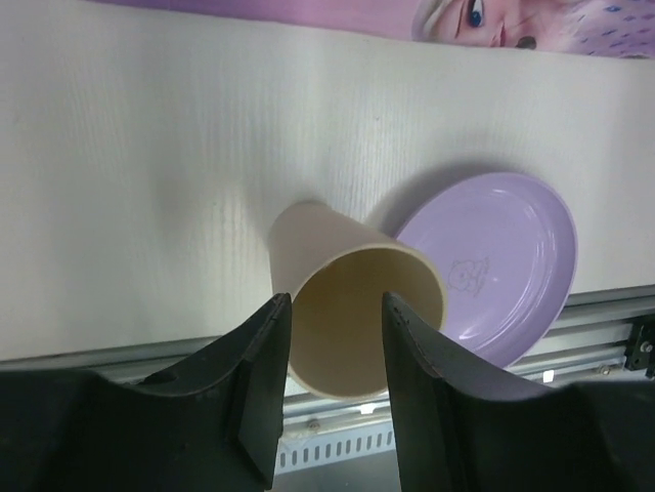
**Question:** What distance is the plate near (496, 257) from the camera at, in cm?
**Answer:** Maybe 36 cm.

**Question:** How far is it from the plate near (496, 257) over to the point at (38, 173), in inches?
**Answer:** Estimated: 14 in.

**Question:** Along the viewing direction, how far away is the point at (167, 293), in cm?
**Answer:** Somewhere near 29 cm.

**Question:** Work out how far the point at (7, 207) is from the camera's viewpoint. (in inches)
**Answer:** Approximately 10 in.

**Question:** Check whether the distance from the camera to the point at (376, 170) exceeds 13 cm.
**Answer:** yep

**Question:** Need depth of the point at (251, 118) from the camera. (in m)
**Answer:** It's 0.26 m away.

